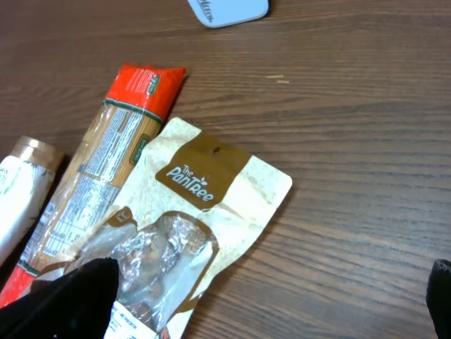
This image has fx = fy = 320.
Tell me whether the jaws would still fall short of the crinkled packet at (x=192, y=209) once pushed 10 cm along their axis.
Yes
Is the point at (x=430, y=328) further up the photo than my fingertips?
No.
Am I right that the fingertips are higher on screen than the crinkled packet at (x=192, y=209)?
No.
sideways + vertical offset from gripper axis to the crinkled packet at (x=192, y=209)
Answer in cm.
It's 6.9 cm left and 8.5 cm down.
